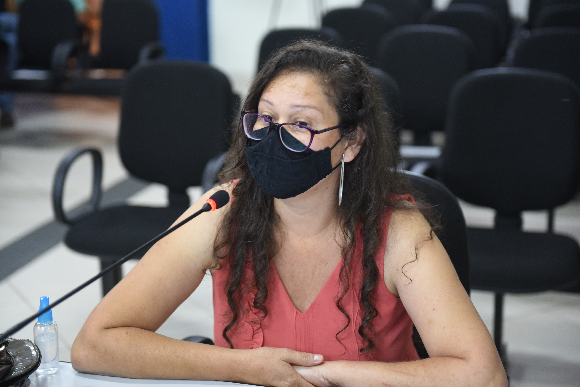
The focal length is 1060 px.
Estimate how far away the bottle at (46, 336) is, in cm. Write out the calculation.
Edges: (44, 296), (47, 374)
True size ≈ 11.6 cm
Apparent size = √((47 − 44)² + (374 − 296)²) = 78 px
Distance from the camera = focal length × true size ÷ apparent size = 1060 × 11.6 ÷ 78 = 157.6 cm
